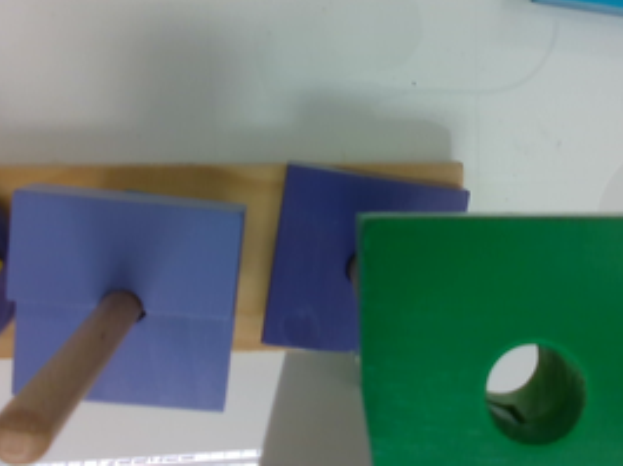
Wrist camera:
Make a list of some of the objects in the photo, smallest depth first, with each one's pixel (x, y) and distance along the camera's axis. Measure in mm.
- blue wooden block: [71, 248], 244 mm
- blue wooden block: [311, 302], 308 mm

